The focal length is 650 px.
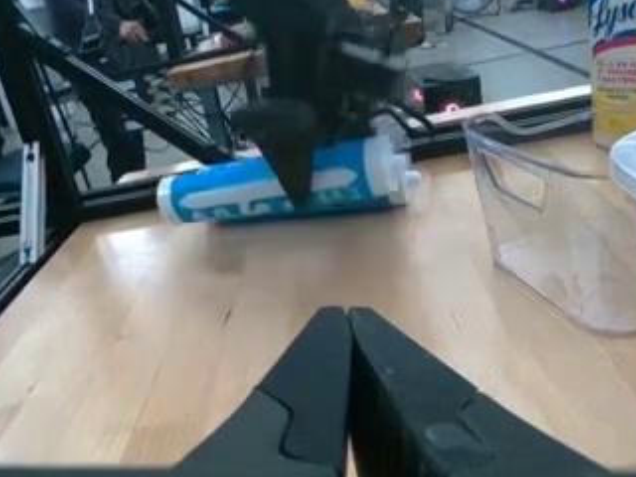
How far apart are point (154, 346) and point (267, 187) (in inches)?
8.01

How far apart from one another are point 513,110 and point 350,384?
768mm

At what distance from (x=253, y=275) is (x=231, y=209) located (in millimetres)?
108

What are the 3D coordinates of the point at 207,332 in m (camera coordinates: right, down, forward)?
(-0.084, 0.071, 0.483)

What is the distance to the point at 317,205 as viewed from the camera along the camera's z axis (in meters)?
0.615

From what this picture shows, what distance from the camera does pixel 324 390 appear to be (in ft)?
0.254

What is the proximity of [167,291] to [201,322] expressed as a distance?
79 millimetres

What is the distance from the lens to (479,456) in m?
0.063

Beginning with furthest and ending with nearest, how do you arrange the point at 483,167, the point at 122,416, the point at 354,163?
the point at 354,163
the point at 483,167
the point at 122,416

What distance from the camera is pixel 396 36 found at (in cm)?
54.5

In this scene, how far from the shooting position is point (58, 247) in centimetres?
73.4

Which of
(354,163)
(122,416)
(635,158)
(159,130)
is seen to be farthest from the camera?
(159,130)

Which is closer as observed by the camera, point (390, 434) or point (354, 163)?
point (390, 434)

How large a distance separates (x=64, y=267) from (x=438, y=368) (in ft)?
2.105

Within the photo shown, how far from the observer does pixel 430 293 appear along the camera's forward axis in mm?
478

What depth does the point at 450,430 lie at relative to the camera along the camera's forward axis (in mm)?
68

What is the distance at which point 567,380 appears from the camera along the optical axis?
1.197 ft

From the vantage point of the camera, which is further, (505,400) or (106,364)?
(106,364)

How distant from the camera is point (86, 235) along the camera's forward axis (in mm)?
741

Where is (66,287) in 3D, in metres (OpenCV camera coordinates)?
(-0.244, 0.047, 0.610)

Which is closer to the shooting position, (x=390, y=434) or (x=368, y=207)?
(x=390, y=434)

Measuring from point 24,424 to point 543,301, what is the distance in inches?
13.99

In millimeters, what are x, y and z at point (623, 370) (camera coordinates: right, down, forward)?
(166, 72, 364)
